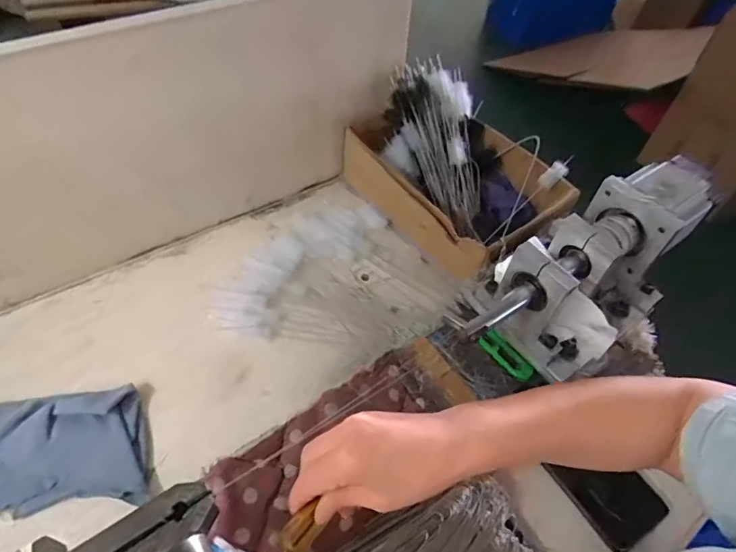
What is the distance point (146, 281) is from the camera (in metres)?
0.581

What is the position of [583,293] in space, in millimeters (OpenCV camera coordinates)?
(214, 17, 478)

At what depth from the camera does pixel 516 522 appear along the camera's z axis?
1.438 ft

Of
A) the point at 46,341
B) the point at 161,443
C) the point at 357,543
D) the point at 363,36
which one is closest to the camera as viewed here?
the point at 357,543

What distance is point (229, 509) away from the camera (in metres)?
0.387

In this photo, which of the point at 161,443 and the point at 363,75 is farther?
the point at 363,75

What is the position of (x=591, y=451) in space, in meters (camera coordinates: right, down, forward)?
(0.164, 0.129, 0.355)

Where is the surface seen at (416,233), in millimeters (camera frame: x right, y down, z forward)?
(65, -56, 638)

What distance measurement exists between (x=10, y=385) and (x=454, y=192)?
0.566m

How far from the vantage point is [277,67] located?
577 millimetres

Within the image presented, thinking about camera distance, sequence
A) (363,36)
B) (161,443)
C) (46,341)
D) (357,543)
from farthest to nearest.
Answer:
(363,36) > (46,341) > (161,443) > (357,543)

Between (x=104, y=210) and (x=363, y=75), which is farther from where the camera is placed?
(x=363, y=75)

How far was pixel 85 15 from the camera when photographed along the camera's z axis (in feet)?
7.613

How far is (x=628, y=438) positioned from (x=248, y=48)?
0.526 meters

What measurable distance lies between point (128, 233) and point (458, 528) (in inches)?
19.57

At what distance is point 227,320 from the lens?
0.549 metres

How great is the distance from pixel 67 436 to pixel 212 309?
184 millimetres

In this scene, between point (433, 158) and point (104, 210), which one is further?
point (433, 158)

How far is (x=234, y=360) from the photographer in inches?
20.78

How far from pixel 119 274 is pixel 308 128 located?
30.7cm

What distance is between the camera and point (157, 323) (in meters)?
0.542

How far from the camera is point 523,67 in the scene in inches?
82.95

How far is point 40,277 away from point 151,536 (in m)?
0.403
